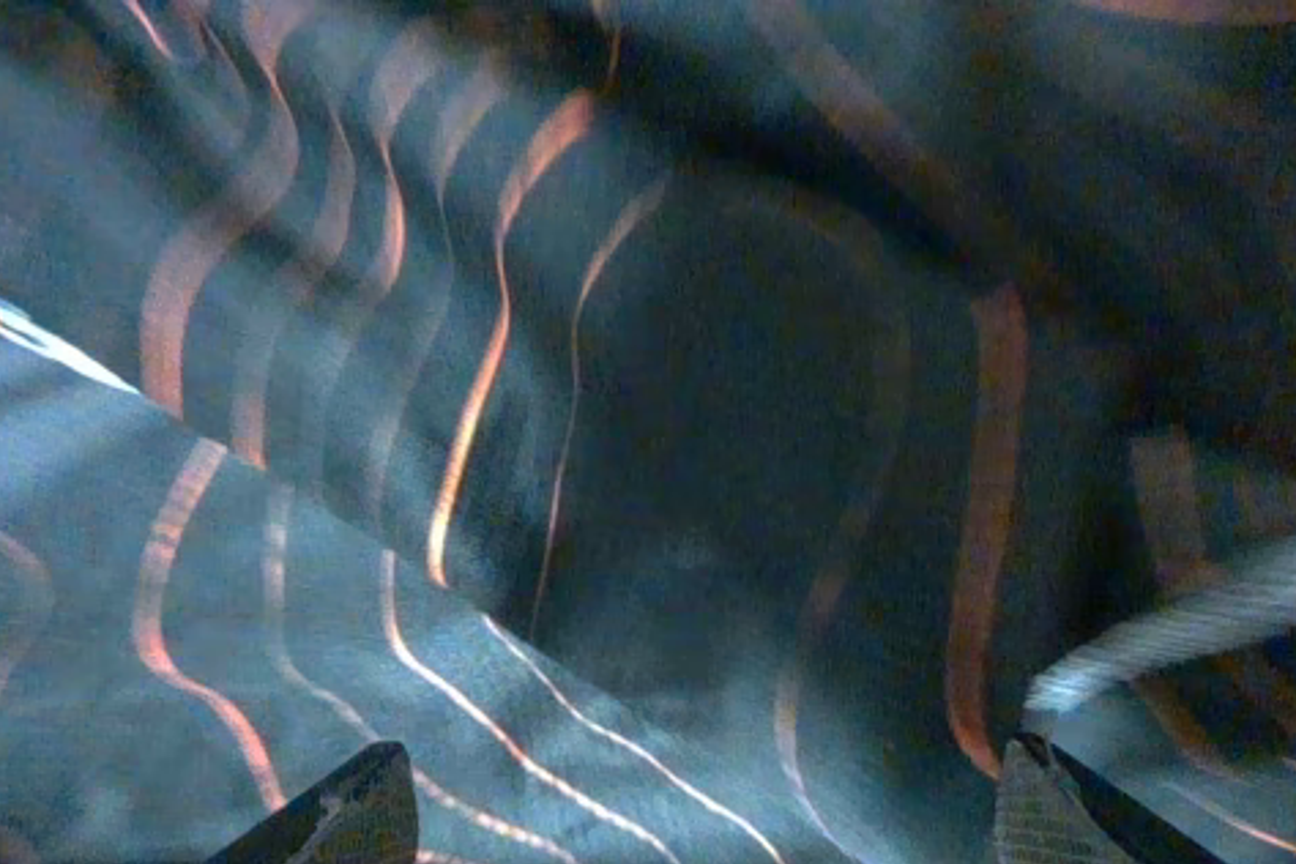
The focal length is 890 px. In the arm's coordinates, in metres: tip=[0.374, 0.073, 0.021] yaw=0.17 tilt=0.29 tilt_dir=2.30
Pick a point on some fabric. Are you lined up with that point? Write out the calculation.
Fabric: pixel (742, 351)
Spot straight below the gripper: (728, 718)
Offset right in the picture ~ 0.000 m
Offset up in the picture ~ 0.049 m
Picture right, in the arm's axes = (cos(yaw), sin(yaw)) = (cos(0.17), sin(0.17)) = (0.986, 0.169)
Picture up, in the arm's axes = (-sin(yaw), cos(yaw)) = (-0.169, 0.986)
Move = offset right * picture right + offset up * picture up = 0.000 * (0.986, 0.169) + 0.049 * (-0.169, 0.986) = (-0.008, 0.048) m
New position = tip + move = (0.374, 0.073) + (-0.008, 0.048) = (0.366, 0.121) m
Length of the move = sqrt((-0.008)**2 + 0.048**2) = 0.049 m
Lined up (within 0.02 m)? 0.049 >= 0.02, so no
